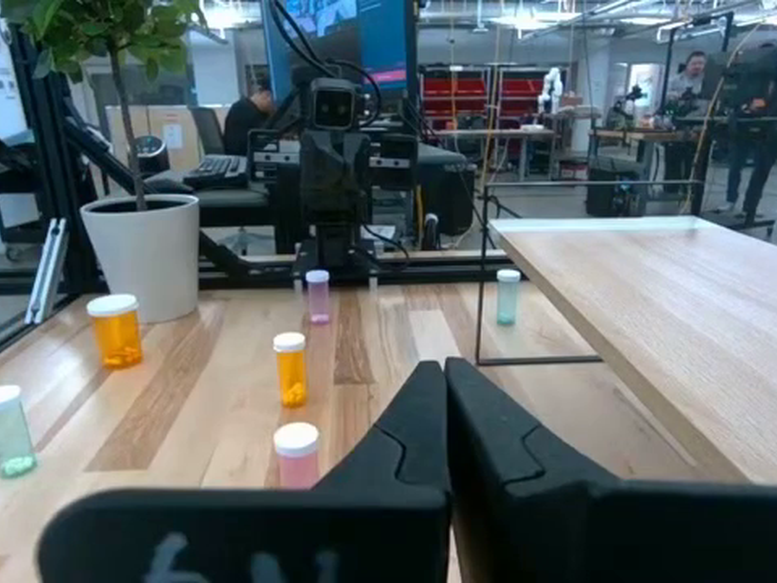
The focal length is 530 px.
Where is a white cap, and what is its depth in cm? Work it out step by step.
Pixel: (295, 438)
Endpoints: (274, 440), (316, 440)
Size in pixels = 316 − 274 = 42 px
Physical size ≈ 2.5 cm
Distance = focal length × physical size / size in pixels = 530 × 2.5 / 42 = 31.5 cm
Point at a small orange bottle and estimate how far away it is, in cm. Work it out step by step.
Pixel: (112, 308)
Endpoints: (111, 295), (118, 367)
Size in pixels = √((118 − 111)² + (367 − 295)²) = 72 px
Physical size ≈ 7.3 cm
Distance = focal length × physical size / size in pixels = 530 × 7.3 / 72 = 53.7 cm
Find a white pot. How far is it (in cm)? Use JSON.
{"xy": [144, 242], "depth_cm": 59.4}
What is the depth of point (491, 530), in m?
0.068
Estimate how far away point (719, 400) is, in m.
0.184
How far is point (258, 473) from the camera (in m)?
0.374
